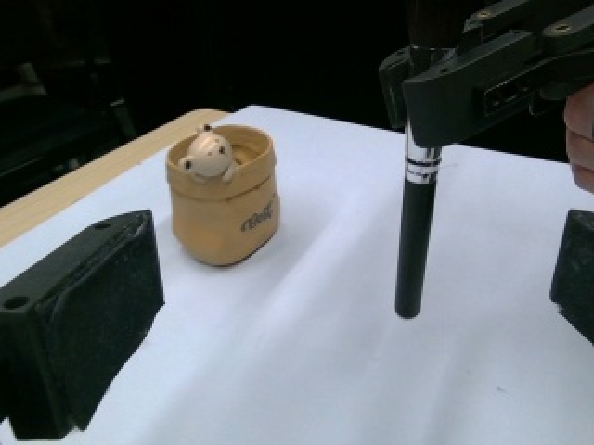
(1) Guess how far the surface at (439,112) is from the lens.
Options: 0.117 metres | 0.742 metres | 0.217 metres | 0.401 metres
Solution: 0.117 metres
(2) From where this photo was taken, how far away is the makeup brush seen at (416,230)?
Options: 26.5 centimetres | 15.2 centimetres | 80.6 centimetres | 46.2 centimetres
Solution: 15.2 centimetres
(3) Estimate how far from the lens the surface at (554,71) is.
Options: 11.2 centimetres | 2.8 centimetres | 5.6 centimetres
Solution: 11.2 centimetres
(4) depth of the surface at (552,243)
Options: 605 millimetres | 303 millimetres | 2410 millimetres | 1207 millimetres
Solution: 303 millimetres
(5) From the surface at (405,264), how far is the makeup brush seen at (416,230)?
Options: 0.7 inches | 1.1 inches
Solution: 0.7 inches
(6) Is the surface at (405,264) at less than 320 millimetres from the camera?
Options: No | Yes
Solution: Yes
